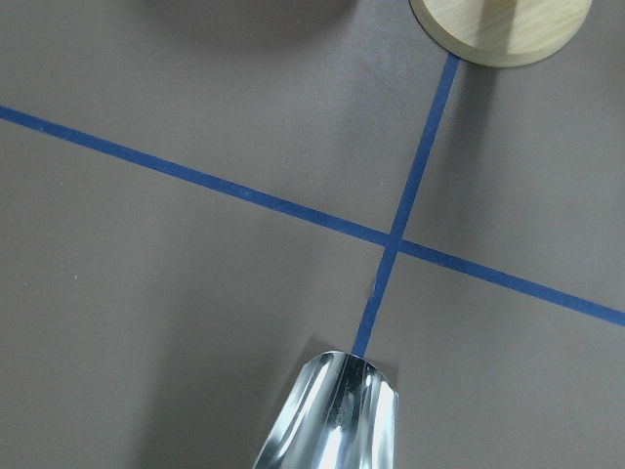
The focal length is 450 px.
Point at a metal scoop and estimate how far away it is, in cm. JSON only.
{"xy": [335, 424], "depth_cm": 31.0}
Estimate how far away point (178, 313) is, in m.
0.338
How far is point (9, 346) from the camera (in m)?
0.334
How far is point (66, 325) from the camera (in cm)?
33.6
